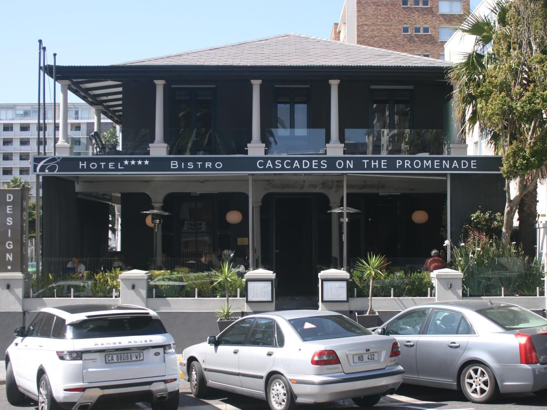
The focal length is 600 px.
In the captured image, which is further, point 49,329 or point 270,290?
point 270,290

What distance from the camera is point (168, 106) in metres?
18.2

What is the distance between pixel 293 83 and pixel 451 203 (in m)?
6.27

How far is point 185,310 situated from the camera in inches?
515

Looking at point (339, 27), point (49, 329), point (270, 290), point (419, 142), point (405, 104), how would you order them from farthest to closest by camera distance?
point (339, 27) → point (405, 104) → point (419, 142) → point (270, 290) → point (49, 329)

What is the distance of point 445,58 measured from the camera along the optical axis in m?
41.8

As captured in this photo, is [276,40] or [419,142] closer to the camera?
[419,142]

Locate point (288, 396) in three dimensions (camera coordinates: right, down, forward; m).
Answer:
(0.19, 2.42, 7.56)

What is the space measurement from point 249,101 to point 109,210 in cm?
731

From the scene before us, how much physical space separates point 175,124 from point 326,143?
5052 mm

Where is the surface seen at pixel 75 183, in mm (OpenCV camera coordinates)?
(-5540, -603, 16739)

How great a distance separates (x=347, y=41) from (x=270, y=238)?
131ft

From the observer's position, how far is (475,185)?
581 inches

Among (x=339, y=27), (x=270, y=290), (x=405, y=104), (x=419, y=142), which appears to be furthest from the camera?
(x=339, y=27)

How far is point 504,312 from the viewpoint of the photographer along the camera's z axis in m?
8.66

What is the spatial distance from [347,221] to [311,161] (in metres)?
3.98

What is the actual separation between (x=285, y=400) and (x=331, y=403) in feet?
3.77

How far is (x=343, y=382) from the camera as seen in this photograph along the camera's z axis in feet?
24.2

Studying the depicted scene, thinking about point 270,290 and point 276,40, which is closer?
point 270,290

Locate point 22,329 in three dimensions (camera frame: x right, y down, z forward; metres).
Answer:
(-3.57, 1.77, 8.51)

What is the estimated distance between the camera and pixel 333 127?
15952 mm

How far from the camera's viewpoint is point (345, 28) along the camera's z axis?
55.1m

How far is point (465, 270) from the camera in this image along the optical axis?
13.2 metres
